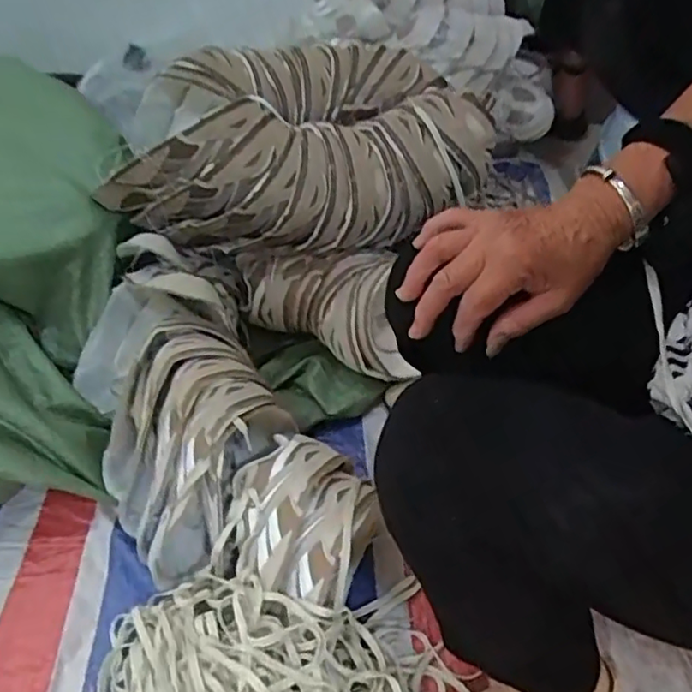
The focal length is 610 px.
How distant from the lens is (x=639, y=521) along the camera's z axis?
1.395 ft

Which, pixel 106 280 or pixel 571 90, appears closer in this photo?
pixel 106 280

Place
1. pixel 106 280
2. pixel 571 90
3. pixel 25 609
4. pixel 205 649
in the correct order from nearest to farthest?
pixel 205 649
pixel 25 609
pixel 106 280
pixel 571 90

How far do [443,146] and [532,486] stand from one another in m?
0.509

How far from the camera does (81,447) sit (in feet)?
2.377

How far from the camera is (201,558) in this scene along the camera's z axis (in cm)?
70.9

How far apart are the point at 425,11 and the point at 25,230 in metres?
0.711

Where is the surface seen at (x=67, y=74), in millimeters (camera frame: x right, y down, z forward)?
(-613, -598, 1338)

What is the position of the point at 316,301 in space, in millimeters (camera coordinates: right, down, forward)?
(-41, -61, 840)

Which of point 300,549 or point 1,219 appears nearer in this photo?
point 300,549

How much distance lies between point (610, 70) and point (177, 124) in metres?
0.654

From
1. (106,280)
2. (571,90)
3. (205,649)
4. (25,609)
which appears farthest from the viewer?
(571,90)

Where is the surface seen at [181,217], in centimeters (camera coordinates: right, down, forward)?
(-20.4, -16.0, 75.6)

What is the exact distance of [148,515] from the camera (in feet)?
2.217

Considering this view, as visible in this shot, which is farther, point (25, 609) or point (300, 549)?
point (25, 609)

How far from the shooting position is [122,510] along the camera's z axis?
69.8 centimetres

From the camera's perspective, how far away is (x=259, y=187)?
723 mm

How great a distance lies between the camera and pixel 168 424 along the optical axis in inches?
26.65

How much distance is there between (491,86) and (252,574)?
0.867 metres

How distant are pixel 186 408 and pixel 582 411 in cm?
41.7

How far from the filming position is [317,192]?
73.5 centimetres

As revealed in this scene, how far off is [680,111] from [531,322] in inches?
6.95

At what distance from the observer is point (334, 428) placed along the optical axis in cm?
83.7
